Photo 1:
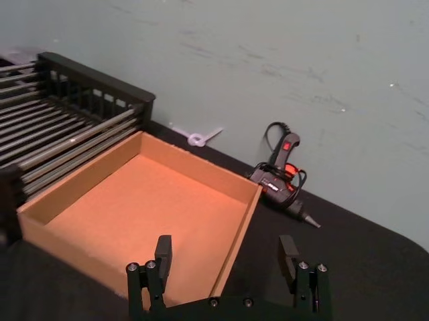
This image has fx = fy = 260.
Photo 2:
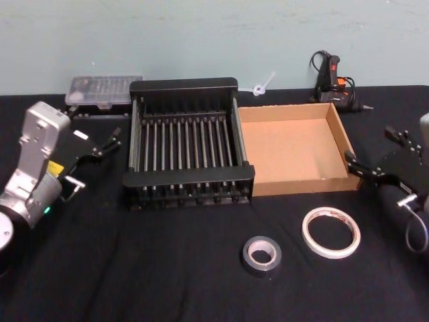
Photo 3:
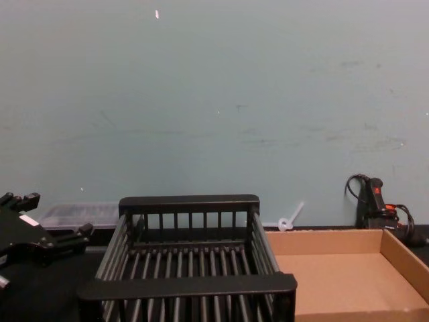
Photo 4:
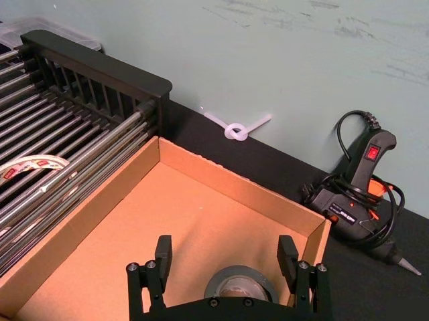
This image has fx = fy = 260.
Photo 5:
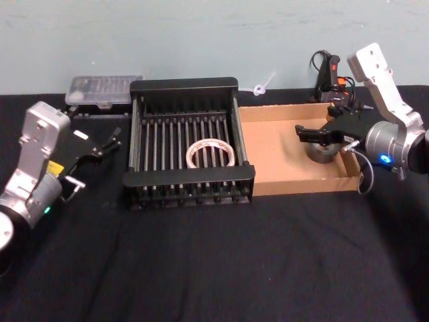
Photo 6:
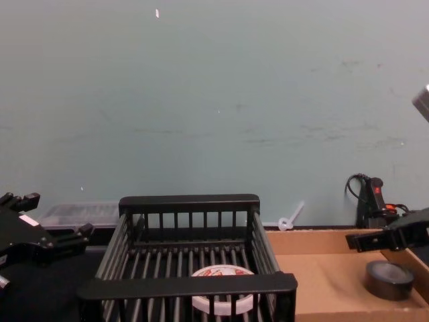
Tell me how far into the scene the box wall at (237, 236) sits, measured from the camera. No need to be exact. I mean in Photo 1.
29 centimetres
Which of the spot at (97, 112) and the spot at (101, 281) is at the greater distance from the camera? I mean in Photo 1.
The spot at (97, 112)
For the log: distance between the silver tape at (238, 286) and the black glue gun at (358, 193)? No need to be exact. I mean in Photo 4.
14 centimetres
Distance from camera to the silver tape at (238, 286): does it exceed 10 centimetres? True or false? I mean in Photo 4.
True
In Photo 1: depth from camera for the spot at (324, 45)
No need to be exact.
34 centimetres
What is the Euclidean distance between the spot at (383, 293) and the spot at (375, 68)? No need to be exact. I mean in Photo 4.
21 centimetres
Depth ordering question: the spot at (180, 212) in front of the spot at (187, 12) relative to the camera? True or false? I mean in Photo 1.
True
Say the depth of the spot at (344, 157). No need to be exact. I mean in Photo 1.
40 centimetres
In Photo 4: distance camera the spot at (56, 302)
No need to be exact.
21 centimetres
